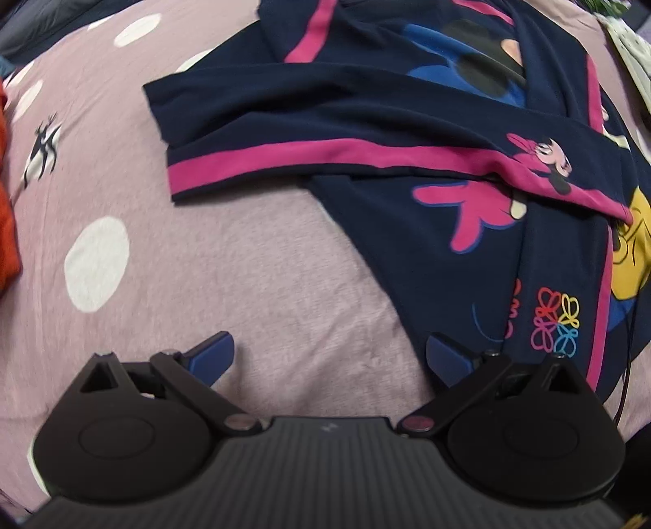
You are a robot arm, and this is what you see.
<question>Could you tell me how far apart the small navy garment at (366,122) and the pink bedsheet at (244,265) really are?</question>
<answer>approx. 12.7 centimeters</answer>
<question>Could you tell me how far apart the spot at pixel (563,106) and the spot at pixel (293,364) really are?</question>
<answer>approx. 32.9 centimeters</answer>
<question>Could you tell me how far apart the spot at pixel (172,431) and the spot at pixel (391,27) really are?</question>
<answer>approx. 32.5 centimeters</answer>
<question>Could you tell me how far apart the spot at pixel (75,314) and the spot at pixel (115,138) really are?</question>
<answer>approx. 14.9 centimeters</answer>
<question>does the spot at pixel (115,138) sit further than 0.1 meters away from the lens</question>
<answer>yes</answer>
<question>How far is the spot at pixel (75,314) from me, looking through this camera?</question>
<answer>approx. 16.4 centimeters</answer>
